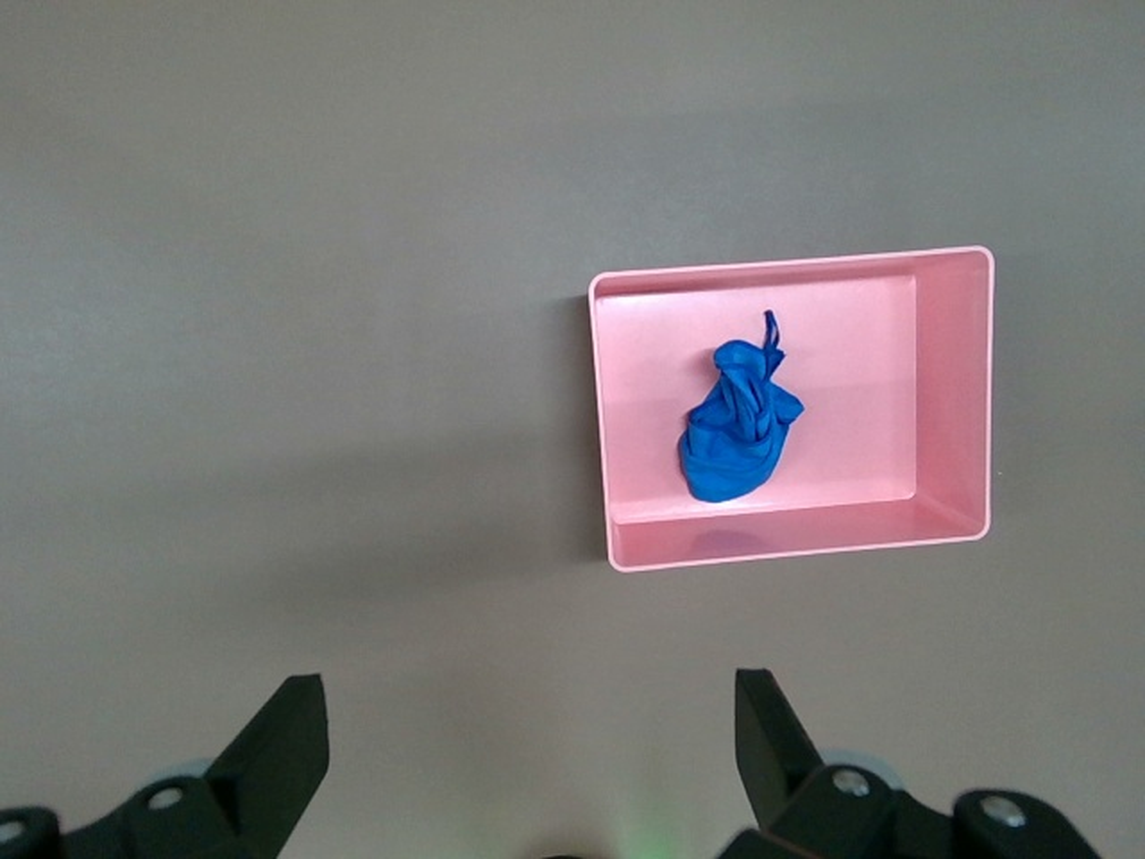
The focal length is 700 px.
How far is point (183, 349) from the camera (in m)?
0.620
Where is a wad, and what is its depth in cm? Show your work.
Position in the image: (737, 428)
Endpoints: (707, 501), (777, 336)
Apparent size = √((777 - 707)² + (501 - 336)²) = 179 px
Real size ≈ 16.5 cm
Depth = focal length × real size / apparent size = 700 × 16.5 / 179 = 64.5 cm
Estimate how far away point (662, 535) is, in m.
0.629
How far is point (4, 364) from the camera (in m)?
0.617
